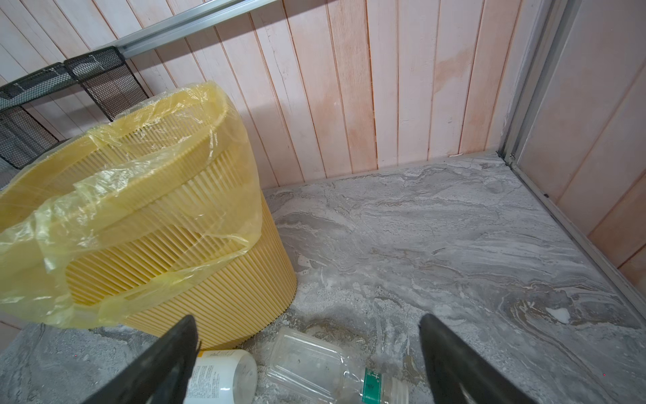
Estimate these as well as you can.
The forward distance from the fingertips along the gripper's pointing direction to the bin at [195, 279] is 10.7 cm.
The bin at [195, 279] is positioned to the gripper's left.
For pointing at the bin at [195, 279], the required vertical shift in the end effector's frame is down.
